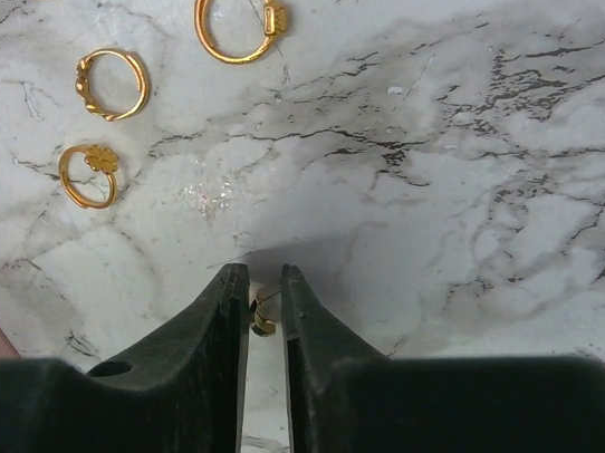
Which image half, right or left, should the arm drop a lid in so it is on the other side from the marble near column 477, row 147?
A: right
B: left
B
Suppose the marble near column 477, row 147 and the flower charm near column 102, row 158 swapped spots. In the image, which side of the flower charm near column 102, row 158 would the marble near column 477, row 147 then be on: left or right?
A: left
B: right
A
With col = 1 - int(2 * x / width), which index would the flower charm near column 102, row 158 get, column 0 or column 1?
A: column 1
B: column 0
A
